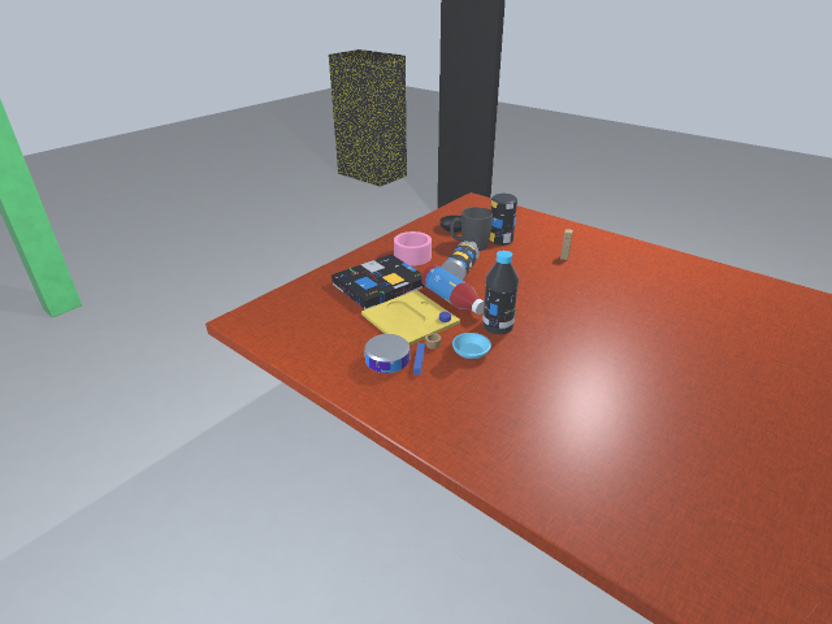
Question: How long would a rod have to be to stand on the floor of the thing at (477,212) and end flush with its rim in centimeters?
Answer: 9 centimeters

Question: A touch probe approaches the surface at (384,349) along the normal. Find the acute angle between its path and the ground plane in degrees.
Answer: 90 deg

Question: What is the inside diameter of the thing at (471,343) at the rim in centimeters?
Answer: 7 centimeters

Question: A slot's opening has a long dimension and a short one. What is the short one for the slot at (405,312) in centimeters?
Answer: 5 centimeters

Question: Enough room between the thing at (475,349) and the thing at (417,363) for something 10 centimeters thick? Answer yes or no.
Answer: no

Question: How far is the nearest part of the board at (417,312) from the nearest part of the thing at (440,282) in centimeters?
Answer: 2 centimeters

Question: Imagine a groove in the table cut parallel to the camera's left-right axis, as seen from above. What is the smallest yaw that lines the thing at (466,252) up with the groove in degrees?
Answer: 67 deg

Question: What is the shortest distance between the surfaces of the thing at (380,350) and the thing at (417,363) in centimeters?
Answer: 1 centimeter

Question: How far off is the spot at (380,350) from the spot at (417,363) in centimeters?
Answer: 7 centimeters

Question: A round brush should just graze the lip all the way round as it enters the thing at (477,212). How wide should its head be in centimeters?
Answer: 7 centimeters

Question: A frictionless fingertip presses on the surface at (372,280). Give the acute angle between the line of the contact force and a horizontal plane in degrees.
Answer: 90 deg

